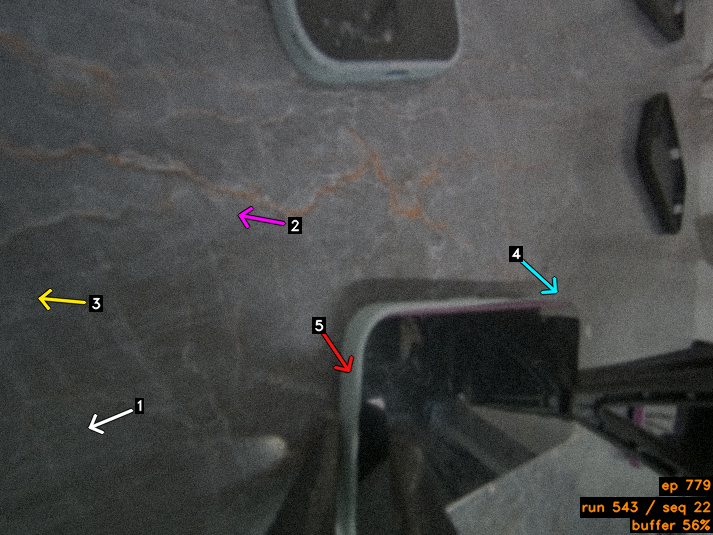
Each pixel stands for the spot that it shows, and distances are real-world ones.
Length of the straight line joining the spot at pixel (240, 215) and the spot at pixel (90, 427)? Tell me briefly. About 2.2 inches, straight-line.
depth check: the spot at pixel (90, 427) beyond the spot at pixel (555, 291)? No.
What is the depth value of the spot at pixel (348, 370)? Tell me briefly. About 3.7 inches.
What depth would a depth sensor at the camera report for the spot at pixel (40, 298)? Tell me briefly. Looks like 2.4 inches.
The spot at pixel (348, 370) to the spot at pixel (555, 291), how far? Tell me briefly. 6.4 inches or so.
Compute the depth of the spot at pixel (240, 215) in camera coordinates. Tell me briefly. Depth: 3.2 inches.
